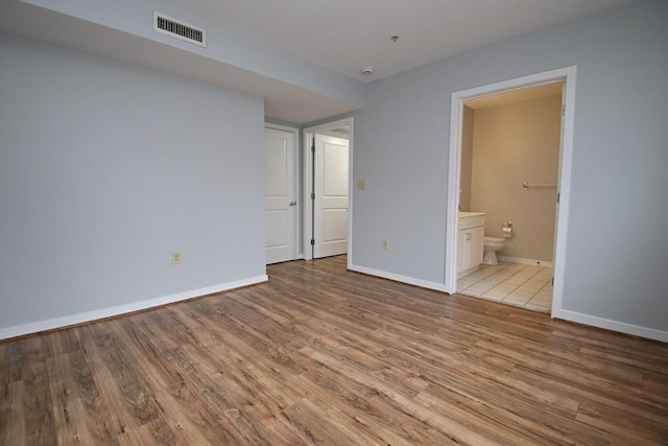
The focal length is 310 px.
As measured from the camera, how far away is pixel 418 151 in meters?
3.48

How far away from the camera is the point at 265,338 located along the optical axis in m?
2.25

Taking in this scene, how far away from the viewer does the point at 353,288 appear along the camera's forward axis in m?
3.49

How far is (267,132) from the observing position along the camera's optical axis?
4453 millimetres

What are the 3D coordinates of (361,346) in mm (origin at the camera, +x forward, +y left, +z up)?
(2150, -190, -847)

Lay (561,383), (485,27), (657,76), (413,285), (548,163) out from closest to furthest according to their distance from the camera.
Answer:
(561,383)
(657,76)
(485,27)
(413,285)
(548,163)

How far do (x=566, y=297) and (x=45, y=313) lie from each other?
4.08 metres

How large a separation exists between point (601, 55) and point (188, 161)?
11.6ft

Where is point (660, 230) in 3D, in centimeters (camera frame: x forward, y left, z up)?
(218, -227, -5)

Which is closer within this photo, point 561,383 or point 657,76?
point 561,383

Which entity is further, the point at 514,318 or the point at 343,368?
the point at 514,318

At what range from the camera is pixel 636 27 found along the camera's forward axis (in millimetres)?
2209

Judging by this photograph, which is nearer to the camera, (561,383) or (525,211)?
(561,383)

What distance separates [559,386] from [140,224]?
3231 millimetres

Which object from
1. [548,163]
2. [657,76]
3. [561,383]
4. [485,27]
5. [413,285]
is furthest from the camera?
[548,163]

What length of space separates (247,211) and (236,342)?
65.4 inches

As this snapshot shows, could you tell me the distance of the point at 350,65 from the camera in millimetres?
3375

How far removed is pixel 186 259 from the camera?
3068 millimetres

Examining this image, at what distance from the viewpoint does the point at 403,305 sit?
2.96 m

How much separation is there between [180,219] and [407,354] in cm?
235

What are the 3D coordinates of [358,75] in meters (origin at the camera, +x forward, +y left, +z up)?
(3.67, -0.29, 1.73)

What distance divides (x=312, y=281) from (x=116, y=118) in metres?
2.49

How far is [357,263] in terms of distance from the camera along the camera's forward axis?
13.9 ft
